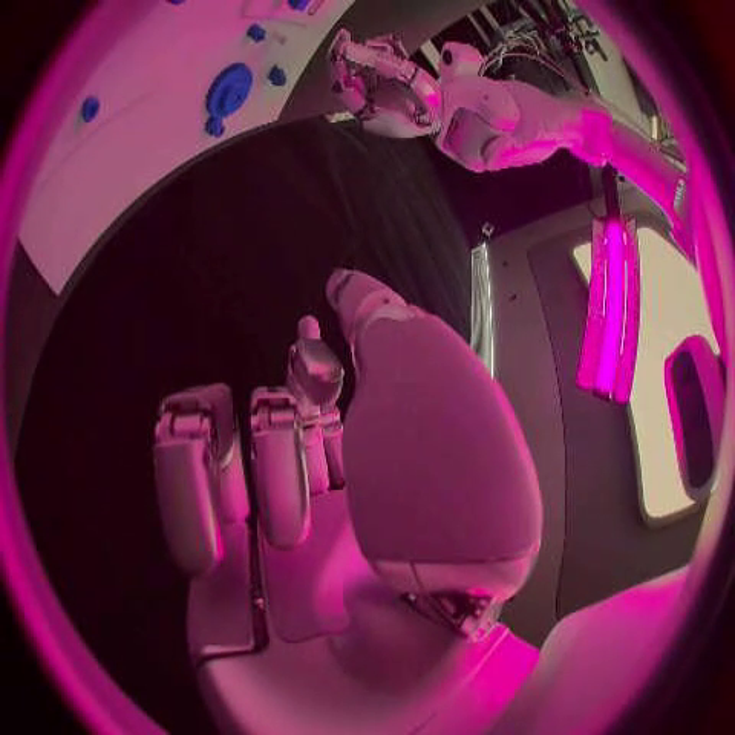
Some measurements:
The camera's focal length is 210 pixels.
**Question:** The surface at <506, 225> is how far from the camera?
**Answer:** 1.91 m

